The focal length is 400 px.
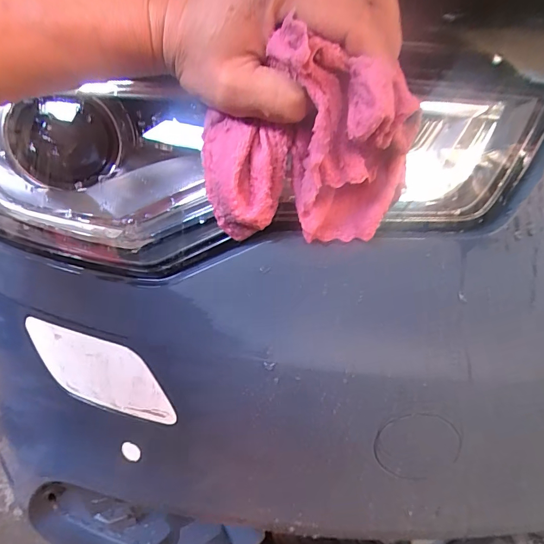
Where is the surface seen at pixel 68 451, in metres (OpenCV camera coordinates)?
(-0.174, 0.153, 0.340)

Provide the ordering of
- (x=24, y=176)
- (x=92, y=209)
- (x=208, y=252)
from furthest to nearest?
(x=24, y=176) → (x=92, y=209) → (x=208, y=252)

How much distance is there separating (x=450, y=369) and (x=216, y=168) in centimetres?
19.7

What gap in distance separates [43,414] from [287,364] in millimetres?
235

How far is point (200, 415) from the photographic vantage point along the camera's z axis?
28.4cm

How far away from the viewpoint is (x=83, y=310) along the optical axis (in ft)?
0.970

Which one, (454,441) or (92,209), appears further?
(92,209)

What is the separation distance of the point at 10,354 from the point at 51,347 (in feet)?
0.238

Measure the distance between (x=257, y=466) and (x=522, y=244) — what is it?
0.231m

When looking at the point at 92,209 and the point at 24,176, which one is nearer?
the point at 92,209

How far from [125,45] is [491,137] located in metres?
0.232

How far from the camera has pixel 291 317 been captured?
26.1 centimetres

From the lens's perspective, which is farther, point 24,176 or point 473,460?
point 24,176

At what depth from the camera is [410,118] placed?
202 millimetres

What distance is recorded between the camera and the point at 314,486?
0.919 feet

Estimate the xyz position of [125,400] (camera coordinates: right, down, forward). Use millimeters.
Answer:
(-110, 96, 298)

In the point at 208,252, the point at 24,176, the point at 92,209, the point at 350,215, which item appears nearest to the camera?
the point at 350,215

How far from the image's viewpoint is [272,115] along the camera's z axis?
222mm

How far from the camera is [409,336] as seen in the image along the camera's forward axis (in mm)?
255

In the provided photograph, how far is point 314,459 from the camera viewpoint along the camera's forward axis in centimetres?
27.6

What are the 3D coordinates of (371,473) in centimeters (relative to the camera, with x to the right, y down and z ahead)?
(6.8, 13.9, 27.5)

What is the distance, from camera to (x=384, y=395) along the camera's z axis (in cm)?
26.1

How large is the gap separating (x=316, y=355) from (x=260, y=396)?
49mm
